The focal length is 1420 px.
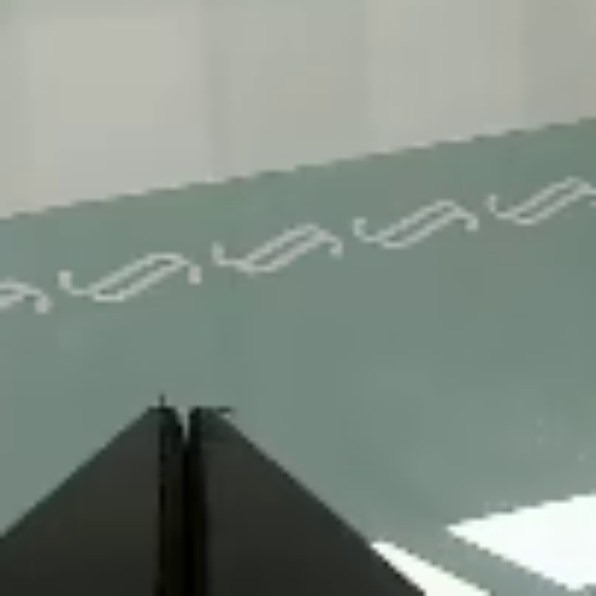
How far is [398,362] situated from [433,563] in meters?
0.057

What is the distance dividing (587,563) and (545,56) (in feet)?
0.454

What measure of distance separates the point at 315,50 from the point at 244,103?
0.066 ft

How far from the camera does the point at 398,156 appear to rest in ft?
1.090

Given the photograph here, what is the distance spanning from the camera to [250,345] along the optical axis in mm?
331

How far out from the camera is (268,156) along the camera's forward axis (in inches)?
12.55

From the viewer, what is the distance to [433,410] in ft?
1.168

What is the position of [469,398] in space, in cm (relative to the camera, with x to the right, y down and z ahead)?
(4.3, 2.5, 35.9)

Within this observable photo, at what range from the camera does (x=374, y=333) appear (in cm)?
34.3

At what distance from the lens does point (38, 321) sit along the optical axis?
30.8 centimetres

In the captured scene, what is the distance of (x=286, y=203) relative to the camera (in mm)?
324

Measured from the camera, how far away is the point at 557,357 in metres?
0.367

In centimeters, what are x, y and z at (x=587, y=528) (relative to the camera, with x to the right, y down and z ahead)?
(7.6, 6.1, 38.5)

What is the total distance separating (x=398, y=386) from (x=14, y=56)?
0.125m

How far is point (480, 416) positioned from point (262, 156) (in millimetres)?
93

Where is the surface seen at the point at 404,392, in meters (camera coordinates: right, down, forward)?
(0.026, 0.023, 0.351)

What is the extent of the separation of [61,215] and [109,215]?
0.035ft

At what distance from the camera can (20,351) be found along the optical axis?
308 millimetres
